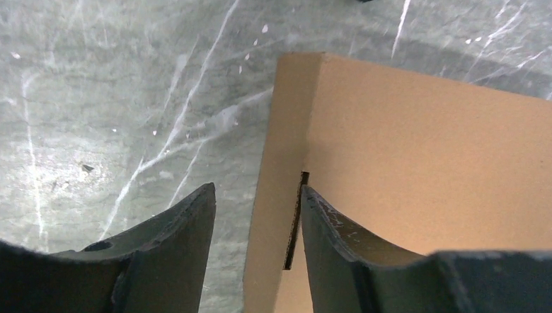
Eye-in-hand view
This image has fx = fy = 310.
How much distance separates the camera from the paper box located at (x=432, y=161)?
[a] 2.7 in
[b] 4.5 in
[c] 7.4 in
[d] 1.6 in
c

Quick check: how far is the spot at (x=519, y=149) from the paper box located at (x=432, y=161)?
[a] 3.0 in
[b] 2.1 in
a

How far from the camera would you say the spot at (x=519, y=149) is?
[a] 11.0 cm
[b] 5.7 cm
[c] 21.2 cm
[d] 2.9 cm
c

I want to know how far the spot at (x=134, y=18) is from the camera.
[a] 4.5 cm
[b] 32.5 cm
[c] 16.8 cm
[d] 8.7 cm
c

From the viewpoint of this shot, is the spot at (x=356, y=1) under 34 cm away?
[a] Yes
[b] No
a

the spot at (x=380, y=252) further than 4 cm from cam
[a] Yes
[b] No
a

